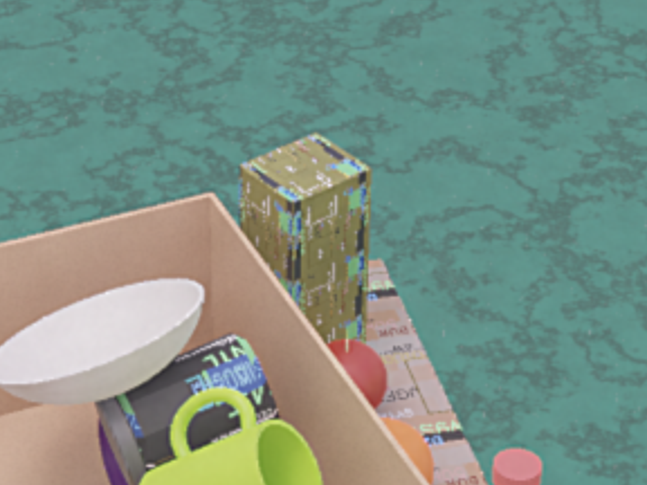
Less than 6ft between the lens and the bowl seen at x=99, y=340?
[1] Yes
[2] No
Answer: 1
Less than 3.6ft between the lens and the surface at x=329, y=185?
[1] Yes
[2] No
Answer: 2
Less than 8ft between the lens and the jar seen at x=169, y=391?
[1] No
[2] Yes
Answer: 2
